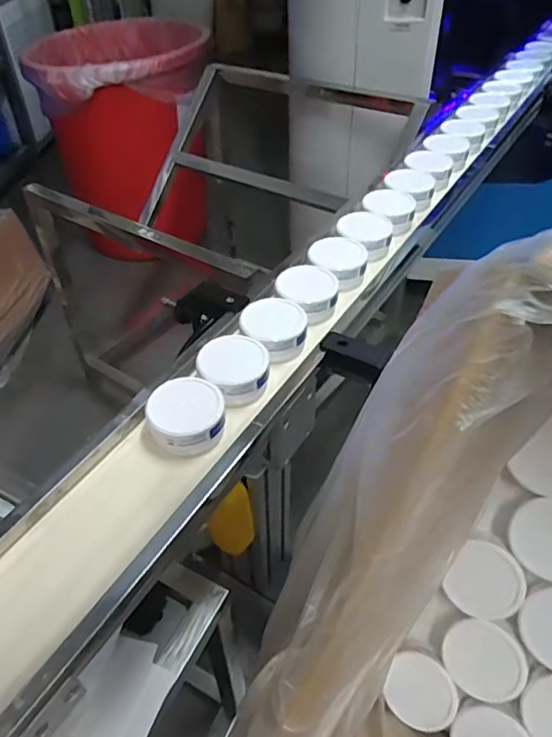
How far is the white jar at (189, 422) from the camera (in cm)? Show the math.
Opposite edges: (184, 376), (184, 458)
True span ≈ 8.0 cm
Apparent span = 458 − 376 = 82 px
Focal length ≈ 560 px
Depth = focal length × true span ÷ apparent span = 560 × 8.0 ÷ 82 = 54.6 cm
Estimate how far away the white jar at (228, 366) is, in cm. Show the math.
Opposite edges: (195, 369), (269, 369)
True span ≈ 8.0 cm
Apparent span = 269 − 195 = 74 px
Depth = focal length × true span ÷ apparent span = 560 × 8.0 ÷ 74 = 60.5 cm
